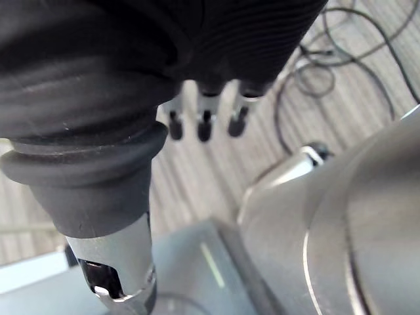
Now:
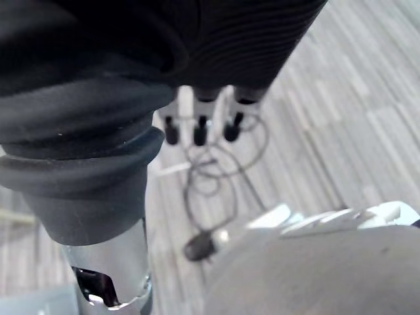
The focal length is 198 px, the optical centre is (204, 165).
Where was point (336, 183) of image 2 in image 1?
out of view
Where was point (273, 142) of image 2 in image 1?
out of view
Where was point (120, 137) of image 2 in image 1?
on the gripper
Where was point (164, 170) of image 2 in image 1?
hidden
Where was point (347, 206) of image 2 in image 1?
out of view
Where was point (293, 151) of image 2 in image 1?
out of view
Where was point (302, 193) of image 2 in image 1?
out of view
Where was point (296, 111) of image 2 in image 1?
out of view
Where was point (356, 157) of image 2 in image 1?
out of view
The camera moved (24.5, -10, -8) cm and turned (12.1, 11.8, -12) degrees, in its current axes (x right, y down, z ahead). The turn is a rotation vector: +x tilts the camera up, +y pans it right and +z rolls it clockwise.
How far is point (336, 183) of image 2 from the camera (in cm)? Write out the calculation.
Same point in image 1: out of view, so can't triangulate
Estimated depth ≈ 61.0 cm
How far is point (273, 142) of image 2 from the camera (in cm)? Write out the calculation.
Same point in image 1: out of view, so can't triangulate
Estimated depth ≈ 68.2 cm
